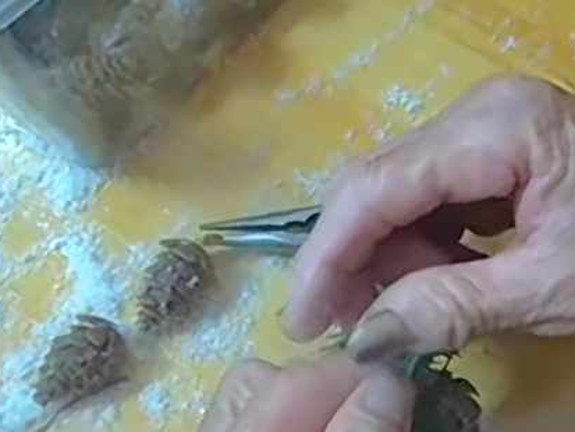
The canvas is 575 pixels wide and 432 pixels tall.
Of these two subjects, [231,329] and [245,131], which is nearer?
[231,329]

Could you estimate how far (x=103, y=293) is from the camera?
309 millimetres

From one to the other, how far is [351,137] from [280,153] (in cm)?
2.9

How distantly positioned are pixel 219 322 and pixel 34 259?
0.077 m

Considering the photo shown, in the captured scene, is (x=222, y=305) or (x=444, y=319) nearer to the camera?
(x=444, y=319)

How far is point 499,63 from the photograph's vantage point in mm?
342

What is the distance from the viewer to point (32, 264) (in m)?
0.315

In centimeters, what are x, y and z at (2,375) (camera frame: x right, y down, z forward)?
(-10.5, 5.9, 29.9)

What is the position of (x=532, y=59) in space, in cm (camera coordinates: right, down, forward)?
(10.2, -6.5, 34.2)

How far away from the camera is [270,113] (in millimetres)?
336

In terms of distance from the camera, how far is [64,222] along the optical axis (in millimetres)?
320

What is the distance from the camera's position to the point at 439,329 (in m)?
0.203

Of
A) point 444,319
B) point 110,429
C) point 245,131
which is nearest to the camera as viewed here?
point 444,319

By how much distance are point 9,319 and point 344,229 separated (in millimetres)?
158

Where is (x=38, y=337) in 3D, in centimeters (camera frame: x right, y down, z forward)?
(-9.3, 4.5, 30.4)

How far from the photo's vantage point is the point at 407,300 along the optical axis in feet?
0.675

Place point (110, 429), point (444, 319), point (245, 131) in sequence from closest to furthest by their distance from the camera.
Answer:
point (444, 319) < point (110, 429) < point (245, 131)

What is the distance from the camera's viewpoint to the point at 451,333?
0.203 meters

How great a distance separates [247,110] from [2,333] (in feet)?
0.429

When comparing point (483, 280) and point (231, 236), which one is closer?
point (483, 280)

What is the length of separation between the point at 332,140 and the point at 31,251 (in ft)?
0.414

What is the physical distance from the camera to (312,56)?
34.5 cm

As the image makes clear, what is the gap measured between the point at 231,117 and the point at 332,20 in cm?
6.2
